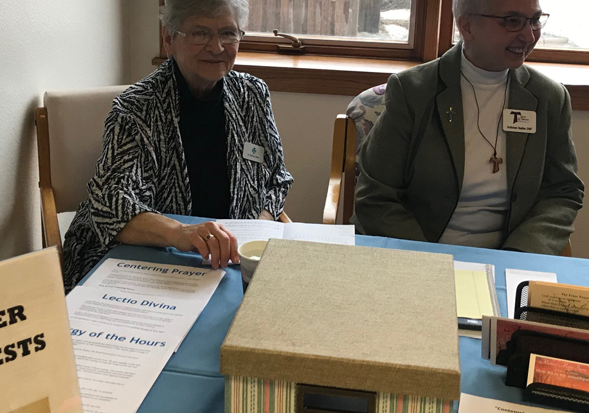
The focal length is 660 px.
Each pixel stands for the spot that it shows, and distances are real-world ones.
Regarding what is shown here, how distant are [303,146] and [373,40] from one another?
60 cm

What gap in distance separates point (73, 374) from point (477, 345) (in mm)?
662

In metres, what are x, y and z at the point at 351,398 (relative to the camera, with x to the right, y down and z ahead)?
(0.07, 0.23, 0.77)

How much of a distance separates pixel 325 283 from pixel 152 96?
3.39ft

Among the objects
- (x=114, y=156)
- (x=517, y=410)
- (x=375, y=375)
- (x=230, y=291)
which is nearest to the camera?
(x=375, y=375)

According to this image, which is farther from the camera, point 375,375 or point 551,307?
point 551,307

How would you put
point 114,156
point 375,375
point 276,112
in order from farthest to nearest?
1. point 276,112
2. point 114,156
3. point 375,375

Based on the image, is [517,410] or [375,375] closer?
[375,375]

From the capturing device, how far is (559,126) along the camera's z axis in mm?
2032

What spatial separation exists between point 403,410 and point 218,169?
4.07ft

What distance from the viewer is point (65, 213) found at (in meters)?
2.44

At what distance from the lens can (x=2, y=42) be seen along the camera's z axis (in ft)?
6.39

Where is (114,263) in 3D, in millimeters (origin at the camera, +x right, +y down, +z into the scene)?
(-369, 116, 1331)

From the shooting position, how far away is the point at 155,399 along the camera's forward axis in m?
0.90

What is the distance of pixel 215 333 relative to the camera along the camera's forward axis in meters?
1.08

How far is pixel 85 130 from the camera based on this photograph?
2134 millimetres

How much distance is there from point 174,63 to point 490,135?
0.97 m

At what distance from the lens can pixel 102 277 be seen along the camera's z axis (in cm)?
125

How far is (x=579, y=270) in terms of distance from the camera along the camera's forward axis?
139cm

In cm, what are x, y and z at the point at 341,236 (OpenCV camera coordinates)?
(10, 7, 144)

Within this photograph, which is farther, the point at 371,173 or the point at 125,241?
the point at 371,173

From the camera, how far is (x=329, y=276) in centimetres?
94

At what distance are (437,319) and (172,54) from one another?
51.1 inches
